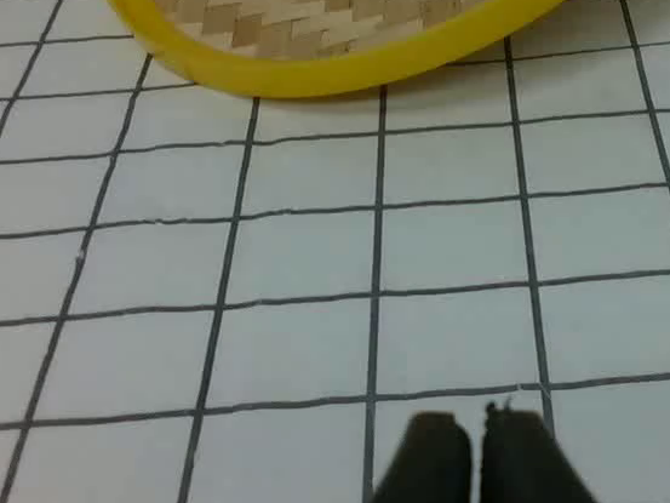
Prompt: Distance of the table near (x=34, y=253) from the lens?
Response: 37.8 cm

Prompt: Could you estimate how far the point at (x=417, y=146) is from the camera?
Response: 38.4 cm

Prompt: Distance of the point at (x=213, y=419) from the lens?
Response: 31.3 cm

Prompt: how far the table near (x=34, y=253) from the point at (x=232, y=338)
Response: 8.5 cm

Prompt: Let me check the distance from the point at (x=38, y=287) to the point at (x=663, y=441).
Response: 20.3 cm

